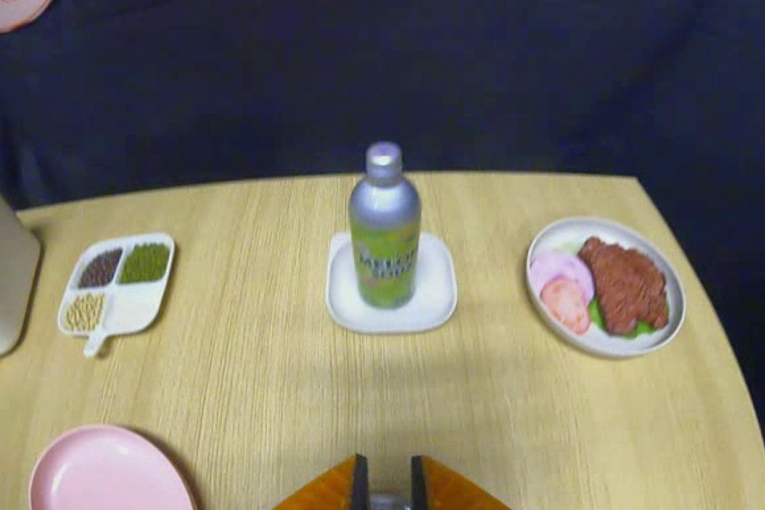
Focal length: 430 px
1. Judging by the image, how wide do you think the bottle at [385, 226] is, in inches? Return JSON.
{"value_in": 2.3}
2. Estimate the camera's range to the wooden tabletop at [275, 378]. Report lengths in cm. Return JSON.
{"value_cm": 40.0}
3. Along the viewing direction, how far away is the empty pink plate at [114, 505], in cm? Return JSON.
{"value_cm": 30.2}
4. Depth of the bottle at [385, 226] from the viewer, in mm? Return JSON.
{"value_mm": 335}
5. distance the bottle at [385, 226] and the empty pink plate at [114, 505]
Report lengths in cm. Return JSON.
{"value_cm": 39.4}
